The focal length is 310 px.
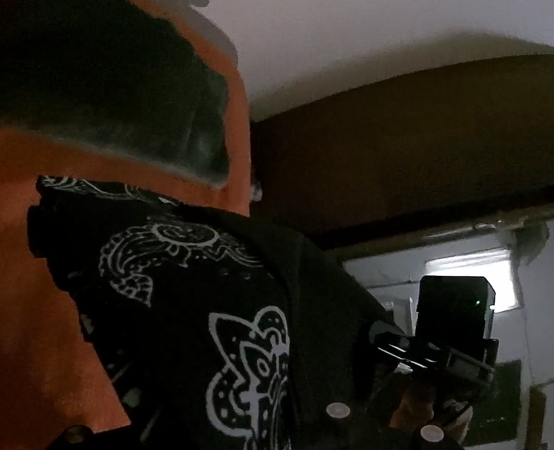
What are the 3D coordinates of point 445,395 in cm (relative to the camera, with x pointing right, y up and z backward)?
(11.8, -11.0, -16.5)

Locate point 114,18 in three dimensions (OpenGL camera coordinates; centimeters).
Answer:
(-23.2, 32.3, -34.8)

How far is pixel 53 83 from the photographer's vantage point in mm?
279

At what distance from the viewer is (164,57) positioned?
45.1 cm

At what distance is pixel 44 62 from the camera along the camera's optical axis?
0.268 m

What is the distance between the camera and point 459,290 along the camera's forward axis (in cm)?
18.7

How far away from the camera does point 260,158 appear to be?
1.142 metres

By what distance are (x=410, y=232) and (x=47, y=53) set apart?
963mm

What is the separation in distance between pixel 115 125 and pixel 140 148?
62 mm

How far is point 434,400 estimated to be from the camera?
0.557 ft

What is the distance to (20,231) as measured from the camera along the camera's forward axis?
283 mm

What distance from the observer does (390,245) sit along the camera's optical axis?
92.0 centimetres

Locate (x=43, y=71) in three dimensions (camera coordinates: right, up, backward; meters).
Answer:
(-0.275, 0.202, -0.267)

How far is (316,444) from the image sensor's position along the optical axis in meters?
0.072
